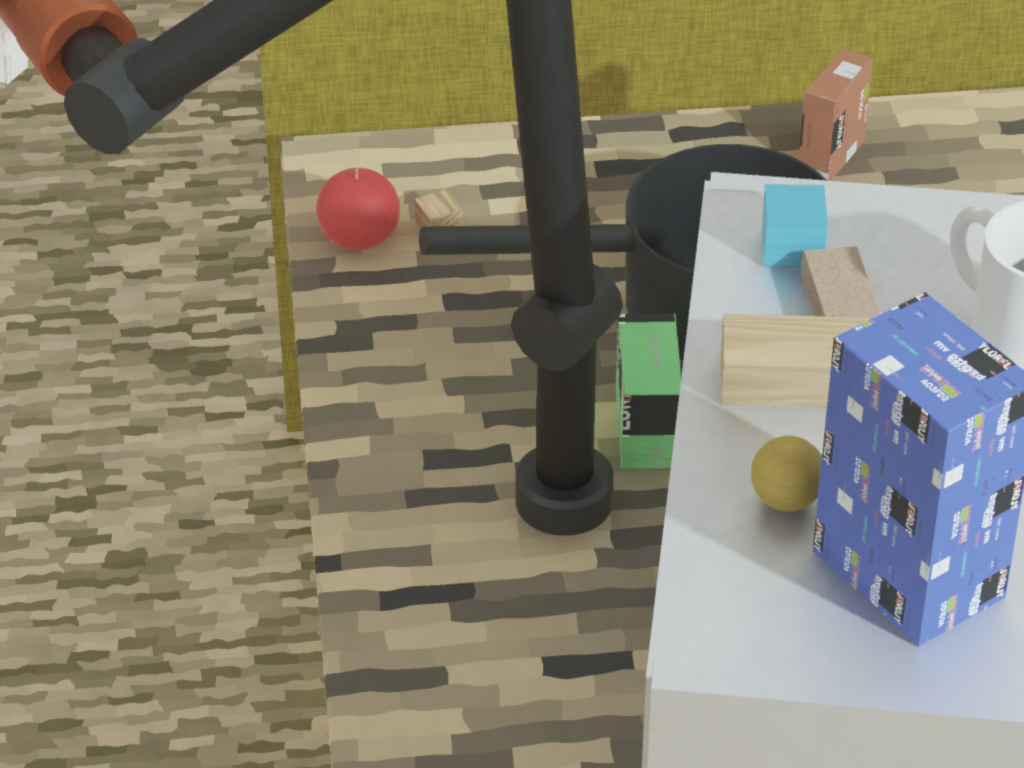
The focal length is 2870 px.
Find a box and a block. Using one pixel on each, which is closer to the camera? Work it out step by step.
Box: pixel (837, 283), depth ≈ 174.9 cm
Block: pixel (437, 210), depth ≈ 235.4 cm
Compare the depths: 174.9 < 235.4
Answer: box
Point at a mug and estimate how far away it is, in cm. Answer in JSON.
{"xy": [995, 275], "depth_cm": 166.8}
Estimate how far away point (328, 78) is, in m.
2.792
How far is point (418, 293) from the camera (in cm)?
232.2
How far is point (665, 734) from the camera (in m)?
1.555
